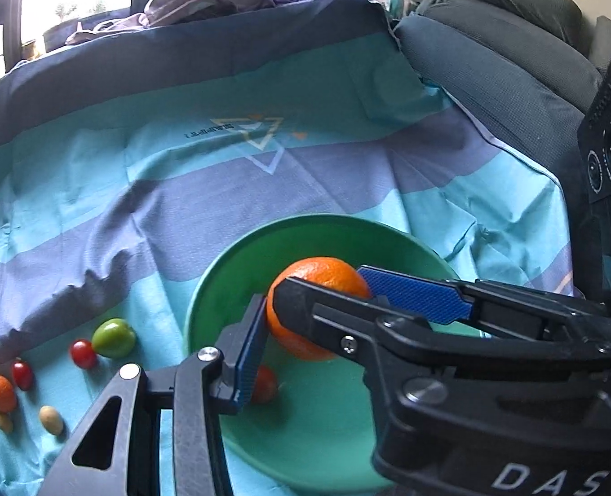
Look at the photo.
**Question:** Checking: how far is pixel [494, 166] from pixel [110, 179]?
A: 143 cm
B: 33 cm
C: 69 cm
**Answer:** C

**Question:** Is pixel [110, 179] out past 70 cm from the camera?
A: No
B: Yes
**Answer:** A

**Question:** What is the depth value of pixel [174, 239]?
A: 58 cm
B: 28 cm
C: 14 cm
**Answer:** B

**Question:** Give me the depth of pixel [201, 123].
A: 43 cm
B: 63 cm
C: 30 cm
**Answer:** A

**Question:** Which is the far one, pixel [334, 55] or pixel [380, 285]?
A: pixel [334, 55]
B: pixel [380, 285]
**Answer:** A

